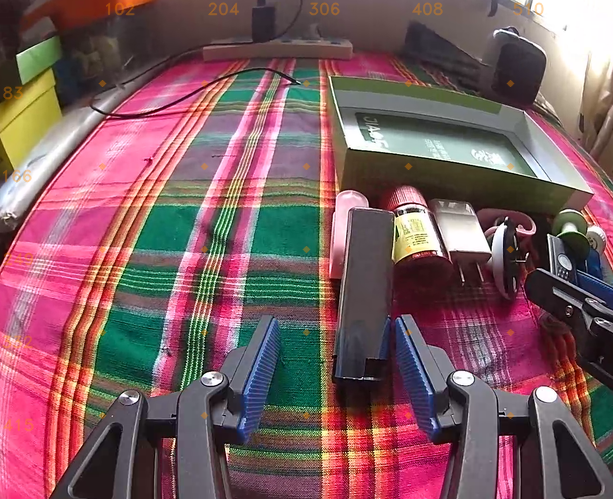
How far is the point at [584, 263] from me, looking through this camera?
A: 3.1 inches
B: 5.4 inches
B
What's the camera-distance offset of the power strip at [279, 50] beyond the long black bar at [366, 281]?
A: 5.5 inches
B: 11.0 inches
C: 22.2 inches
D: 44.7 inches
B
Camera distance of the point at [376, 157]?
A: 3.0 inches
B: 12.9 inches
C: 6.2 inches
C
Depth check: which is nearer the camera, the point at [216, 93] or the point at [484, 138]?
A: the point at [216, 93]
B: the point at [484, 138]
B
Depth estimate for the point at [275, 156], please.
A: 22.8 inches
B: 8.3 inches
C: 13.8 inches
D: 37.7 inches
B
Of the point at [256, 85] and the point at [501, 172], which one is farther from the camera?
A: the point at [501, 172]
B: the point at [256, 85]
B
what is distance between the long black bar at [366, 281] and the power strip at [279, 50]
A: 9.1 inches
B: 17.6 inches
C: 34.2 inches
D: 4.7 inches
B
